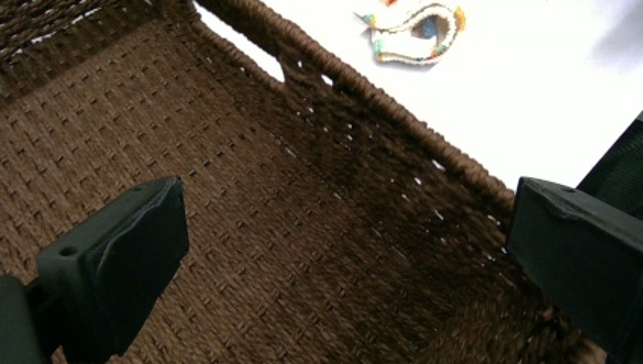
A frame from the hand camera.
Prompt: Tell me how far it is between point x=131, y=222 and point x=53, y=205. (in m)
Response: 0.212 meters

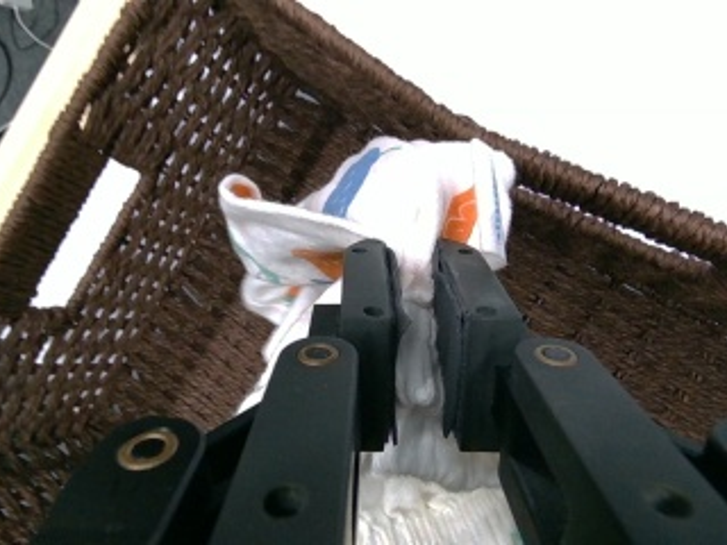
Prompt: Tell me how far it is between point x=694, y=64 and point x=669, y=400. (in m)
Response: 0.163 meters

